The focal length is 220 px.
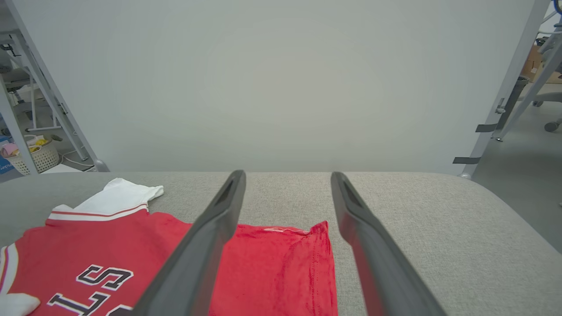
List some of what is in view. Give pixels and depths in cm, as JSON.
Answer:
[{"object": "plain pale wall", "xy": [281, 87], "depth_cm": 52.9}]

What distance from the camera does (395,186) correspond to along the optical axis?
0.376 m

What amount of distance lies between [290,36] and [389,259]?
49.7cm

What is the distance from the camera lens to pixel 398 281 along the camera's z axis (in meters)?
0.059

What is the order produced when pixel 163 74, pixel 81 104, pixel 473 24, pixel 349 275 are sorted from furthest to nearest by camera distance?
1. pixel 81 104
2. pixel 163 74
3. pixel 473 24
4. pixel 349 275

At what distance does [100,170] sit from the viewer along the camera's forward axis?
78.7 cm

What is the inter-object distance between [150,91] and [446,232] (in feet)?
2.334

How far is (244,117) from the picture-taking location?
586 mm

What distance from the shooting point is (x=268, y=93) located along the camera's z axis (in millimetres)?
542

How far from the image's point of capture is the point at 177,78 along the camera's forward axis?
556mm

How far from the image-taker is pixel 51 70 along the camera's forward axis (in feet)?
1.970

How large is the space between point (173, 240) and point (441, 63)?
0.601 m

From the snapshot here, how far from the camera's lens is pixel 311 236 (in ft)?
0.881

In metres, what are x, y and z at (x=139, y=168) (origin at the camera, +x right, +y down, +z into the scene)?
(-0.495, 0.040, 0.755)

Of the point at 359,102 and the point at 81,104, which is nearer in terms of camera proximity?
the point at 359,102

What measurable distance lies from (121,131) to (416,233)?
81.5 centimetres

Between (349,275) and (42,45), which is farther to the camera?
(42,45)

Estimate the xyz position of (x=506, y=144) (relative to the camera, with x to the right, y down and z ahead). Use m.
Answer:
(1.504, -0.082, 1.360)
